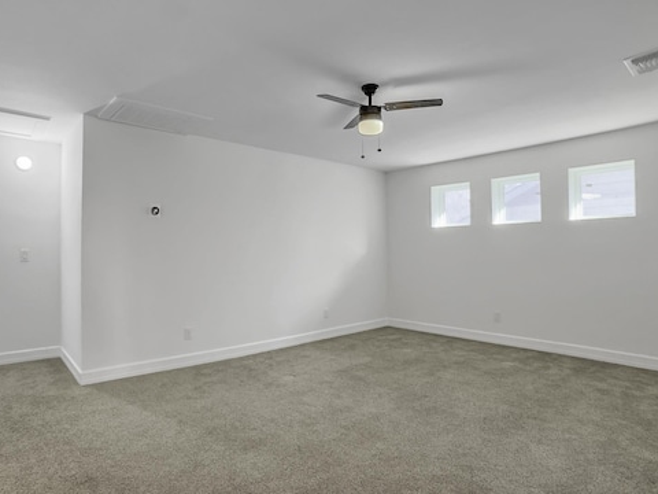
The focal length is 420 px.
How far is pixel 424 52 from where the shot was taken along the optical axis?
2.76m

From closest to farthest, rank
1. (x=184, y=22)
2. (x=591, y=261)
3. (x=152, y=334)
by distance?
(x=184, y=22) → (x=152, y=334) → (x=591, y=261)

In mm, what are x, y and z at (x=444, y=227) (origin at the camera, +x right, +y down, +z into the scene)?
(1651, -287, 6155)

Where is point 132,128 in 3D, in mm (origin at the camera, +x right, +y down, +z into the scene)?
(-1932, -1162, 3943)

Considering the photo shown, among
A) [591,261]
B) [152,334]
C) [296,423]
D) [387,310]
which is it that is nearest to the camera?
[296,423]

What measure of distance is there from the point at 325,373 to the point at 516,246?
3.03 meters

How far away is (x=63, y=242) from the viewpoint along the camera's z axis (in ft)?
14.3

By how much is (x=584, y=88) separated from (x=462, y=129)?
3.95 ft

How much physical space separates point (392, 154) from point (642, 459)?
3.95m

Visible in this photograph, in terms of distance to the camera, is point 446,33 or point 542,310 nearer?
point 446,33

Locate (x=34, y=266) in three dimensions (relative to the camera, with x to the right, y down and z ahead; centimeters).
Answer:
(-326, 22, 437)

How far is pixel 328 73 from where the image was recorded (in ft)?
9.85

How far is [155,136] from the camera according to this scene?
4.11m

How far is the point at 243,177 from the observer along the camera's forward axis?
16.0 ft

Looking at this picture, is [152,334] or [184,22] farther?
[152,334]

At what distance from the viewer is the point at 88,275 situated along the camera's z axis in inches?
145

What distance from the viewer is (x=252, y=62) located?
9.16ft

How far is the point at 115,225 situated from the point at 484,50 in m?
3.39

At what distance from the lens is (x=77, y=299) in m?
3.76

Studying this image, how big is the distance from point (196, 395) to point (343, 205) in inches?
139

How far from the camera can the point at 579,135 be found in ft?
15.9

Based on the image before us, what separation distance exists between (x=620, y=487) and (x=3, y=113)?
17.0ft
